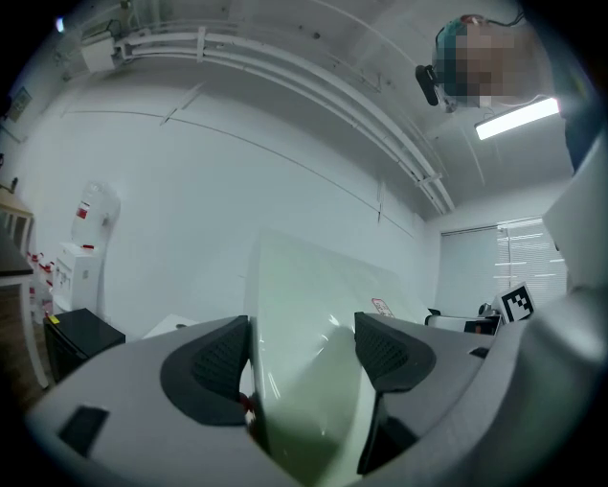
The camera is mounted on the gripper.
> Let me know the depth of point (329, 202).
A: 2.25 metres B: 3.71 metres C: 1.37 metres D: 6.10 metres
C
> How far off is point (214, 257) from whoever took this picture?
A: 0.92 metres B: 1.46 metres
A
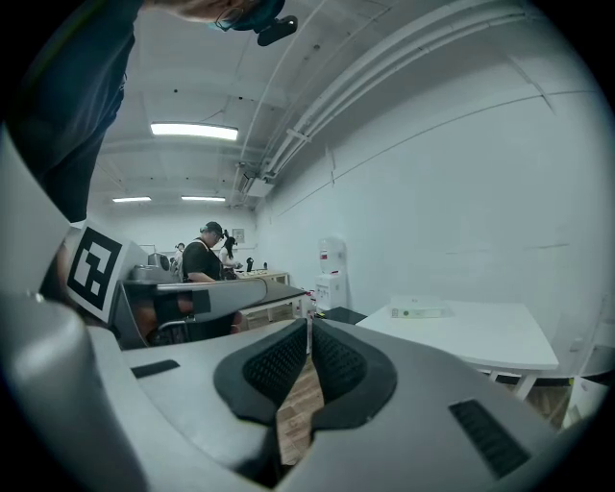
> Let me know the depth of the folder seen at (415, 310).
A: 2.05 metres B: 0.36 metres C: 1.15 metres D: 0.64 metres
D
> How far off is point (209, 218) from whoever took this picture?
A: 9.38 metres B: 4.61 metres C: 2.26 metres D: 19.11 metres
B
